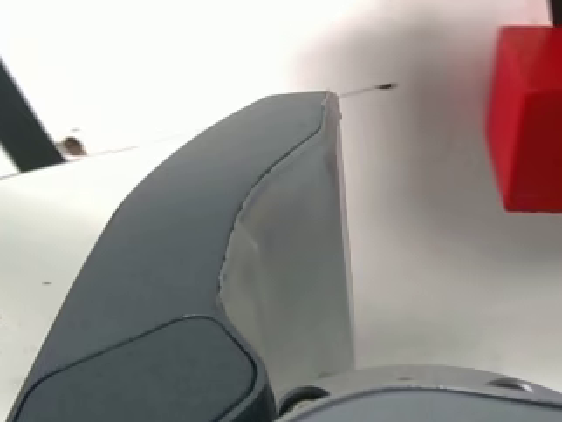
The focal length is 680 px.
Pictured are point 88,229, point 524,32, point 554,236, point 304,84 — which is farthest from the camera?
point 88,229

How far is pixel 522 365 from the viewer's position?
0.935ft

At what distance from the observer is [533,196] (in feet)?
0.60

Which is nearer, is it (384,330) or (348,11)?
(348,11)

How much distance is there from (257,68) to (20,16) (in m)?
0.07

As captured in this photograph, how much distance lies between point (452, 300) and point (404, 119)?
8.5 centimetres

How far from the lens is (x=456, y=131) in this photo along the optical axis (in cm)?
21.9

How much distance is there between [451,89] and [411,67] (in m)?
0.01

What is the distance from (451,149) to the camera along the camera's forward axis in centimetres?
22.4

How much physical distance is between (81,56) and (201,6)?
0.147 feet

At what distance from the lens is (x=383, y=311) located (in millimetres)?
274

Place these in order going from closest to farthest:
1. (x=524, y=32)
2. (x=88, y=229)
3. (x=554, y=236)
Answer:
(x=524, y=32), (x=554, y=236), (x=88, y=229)

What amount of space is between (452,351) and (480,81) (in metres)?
0.13

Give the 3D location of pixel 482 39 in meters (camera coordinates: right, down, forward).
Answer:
(0.061, -0.052, 0.199)

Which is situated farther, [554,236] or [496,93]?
[554,236]

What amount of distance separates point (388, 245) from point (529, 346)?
0.08 m

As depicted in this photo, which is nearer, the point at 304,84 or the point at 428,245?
the point at 304,84

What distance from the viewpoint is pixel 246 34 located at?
20.8cm

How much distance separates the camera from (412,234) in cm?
24.8

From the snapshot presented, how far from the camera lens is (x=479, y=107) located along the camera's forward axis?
21.3cm

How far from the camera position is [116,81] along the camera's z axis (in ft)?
0.73

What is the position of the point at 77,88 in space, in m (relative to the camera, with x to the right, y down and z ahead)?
(-0.067, -0.041, 0.227)

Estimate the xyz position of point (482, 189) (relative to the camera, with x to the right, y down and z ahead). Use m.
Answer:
(0.070, -0.008, 0.232)
